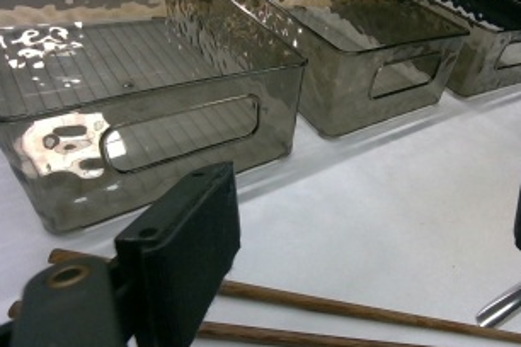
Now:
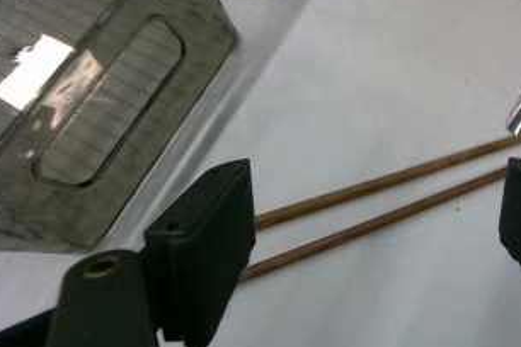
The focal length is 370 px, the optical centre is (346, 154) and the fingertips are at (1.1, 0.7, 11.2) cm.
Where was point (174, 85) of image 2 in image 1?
[222, 153]
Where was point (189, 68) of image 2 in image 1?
[243, 149]
